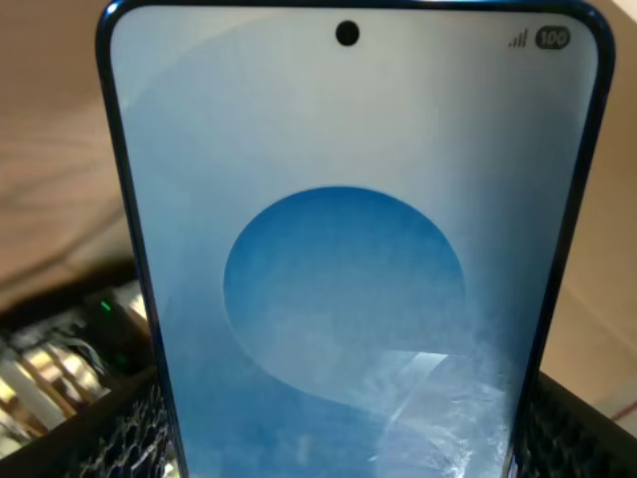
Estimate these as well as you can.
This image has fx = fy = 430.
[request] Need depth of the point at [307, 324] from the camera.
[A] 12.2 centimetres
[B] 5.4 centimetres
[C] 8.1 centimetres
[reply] [C]
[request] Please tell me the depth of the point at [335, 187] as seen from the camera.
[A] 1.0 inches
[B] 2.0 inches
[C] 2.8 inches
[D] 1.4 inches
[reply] [C]
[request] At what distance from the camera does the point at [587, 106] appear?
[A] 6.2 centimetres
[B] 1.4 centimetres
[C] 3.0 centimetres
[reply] [A]
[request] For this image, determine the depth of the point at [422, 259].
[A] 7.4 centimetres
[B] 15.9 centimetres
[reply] [A]
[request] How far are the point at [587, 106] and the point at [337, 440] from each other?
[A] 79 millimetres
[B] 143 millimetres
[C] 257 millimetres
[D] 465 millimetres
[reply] [A]
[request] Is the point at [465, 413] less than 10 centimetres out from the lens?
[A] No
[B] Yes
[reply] [B]
